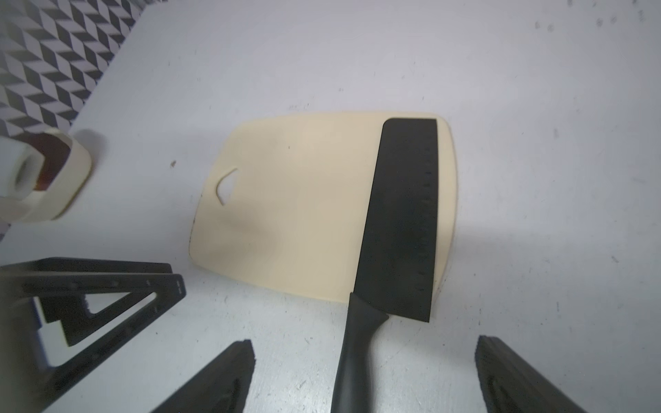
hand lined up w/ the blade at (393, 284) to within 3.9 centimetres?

no

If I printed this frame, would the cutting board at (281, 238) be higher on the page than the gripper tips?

Yes.

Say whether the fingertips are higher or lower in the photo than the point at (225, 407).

In the photo, the fingertips appear higher than the point at (225, 407).

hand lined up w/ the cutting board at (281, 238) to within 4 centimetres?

no

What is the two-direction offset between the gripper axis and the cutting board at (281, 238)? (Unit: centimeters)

The gripper should go 6.4 centimetres to the left and 4.2 centimetres down.

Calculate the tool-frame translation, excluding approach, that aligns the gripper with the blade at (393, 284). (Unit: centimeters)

In gripper coordinates, pointing the fingers straight at the blade at (393, 284) calls for a shift of 4.1 centimetres to the right and 4.9 centimetres down.

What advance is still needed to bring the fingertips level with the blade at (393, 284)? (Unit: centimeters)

Looks like 8.5 centimetres.

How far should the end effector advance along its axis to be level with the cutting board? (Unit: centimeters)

The cutting board is 13.9 centimetres ahead.

